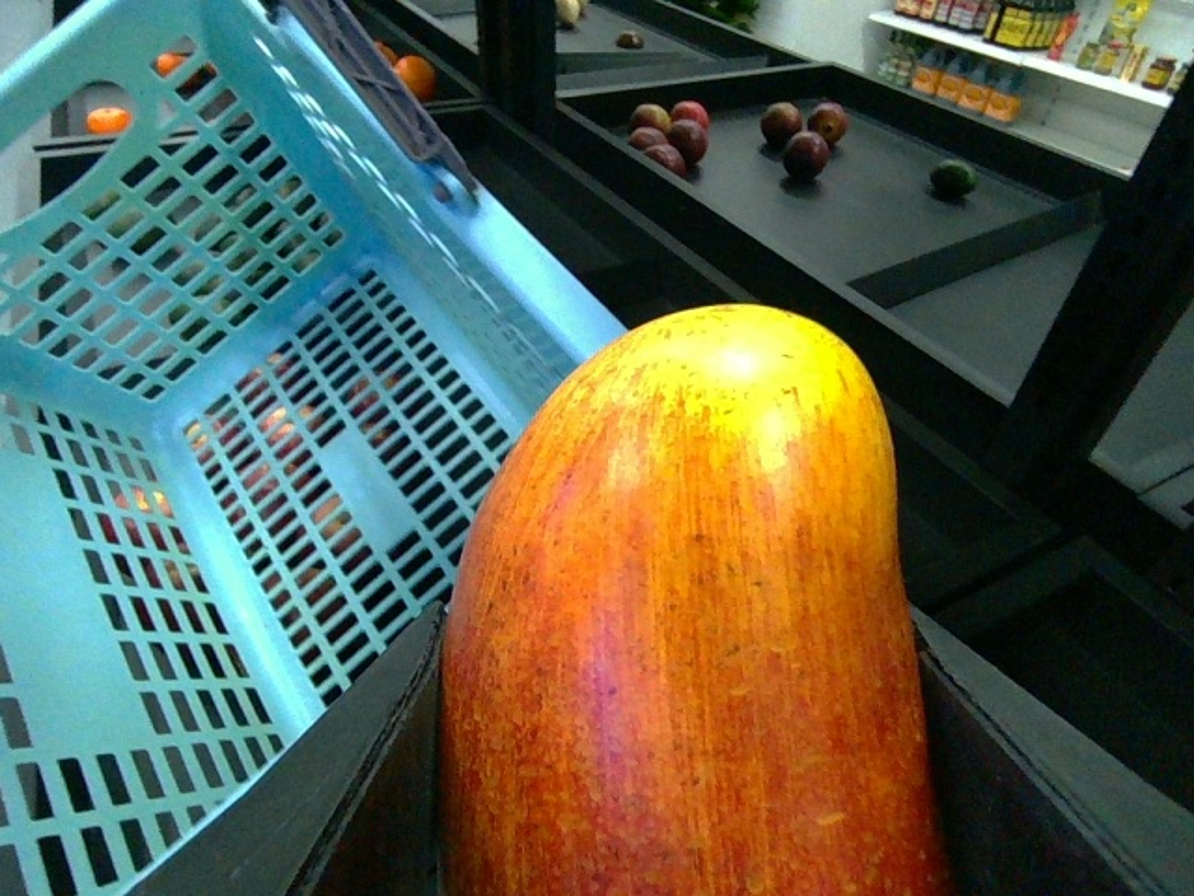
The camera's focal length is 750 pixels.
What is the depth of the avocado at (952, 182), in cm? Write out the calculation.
Physical size ≈ 7.6 cm
Edges: (930, 182), (976, 182)
Size in the image = 976 − 930 = 46 px
Distance = focal length × physical size / size in the image = 750 × 7.6 / 46 = 123.9 cm
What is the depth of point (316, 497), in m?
0.47
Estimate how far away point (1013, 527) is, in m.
0.61
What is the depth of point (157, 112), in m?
0.39
